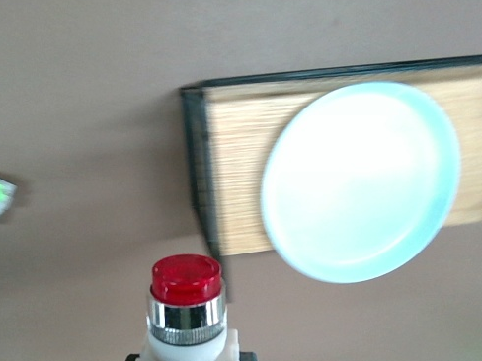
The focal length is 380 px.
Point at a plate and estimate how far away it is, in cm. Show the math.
Location: (362, 172)
Edges: (360, 84), (360, 280)
Size in the image = 280 - 84 = 196 px
Real size ≈ 18.4 cm
Distance = focal length · real size / size in the image = 380 · 18.4 / 196 = 35.7 cm
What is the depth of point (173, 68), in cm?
44.9
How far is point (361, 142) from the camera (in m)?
0.344
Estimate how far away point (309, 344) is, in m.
0.618
